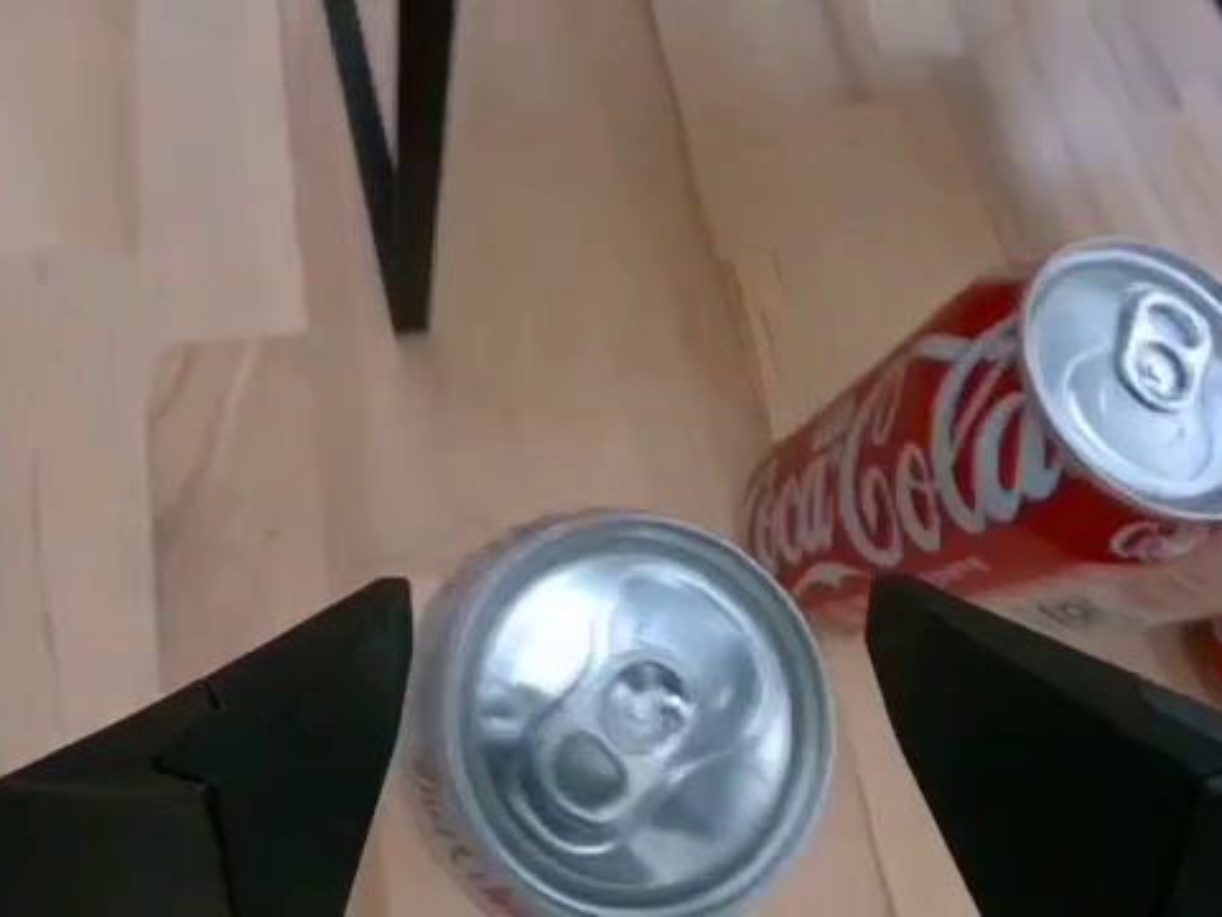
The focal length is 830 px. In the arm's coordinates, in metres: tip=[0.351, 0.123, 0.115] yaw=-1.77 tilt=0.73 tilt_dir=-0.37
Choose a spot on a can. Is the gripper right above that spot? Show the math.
Can: pixel (1067, 429)
Spot straight below the gripper: (647, 604)
Gap right in the picture ≈ 0.077 m
Gap up in the picture ≈ 0.034 m
Picture right, in the arm's axes = (cos(yaw), sin(yaw)) = (cos(-1.77), sin(-1.77)) = (-0.198, -0.980)
Picture up, in the arm's axes = (-sin(yaw), cos(yaw)) = (0.980, -0.198)
Move = gap right * picture right + gap up * picture up = 0.077 * (-0.198, -0.980) + 0.034 * (0.980, -0.198) = (0.018, -0.082) m
New position = tip + move = (0.351, 0.123) + (0.018, -0.082) = (0.369, 0.041) m
Distance to move = sqrt(0.018^2 + (-0.082)^2) = 0.084 m
Lined up (within 0.02 m)? 0.084 >= 0.02, so no
